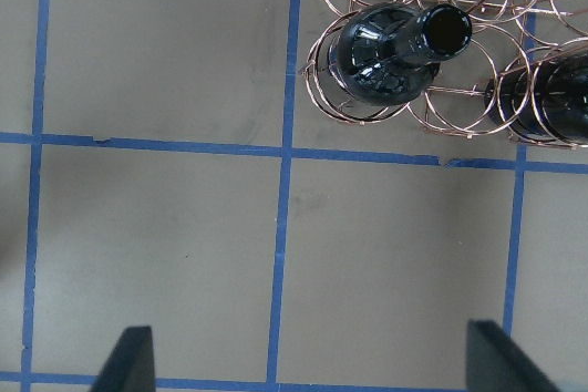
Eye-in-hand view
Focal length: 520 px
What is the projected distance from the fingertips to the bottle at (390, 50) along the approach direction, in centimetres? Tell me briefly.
Approximately 16.5 cm.

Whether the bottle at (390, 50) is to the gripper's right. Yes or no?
yes

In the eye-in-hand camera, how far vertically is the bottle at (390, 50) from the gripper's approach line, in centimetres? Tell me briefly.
Just 9.8 cm up.

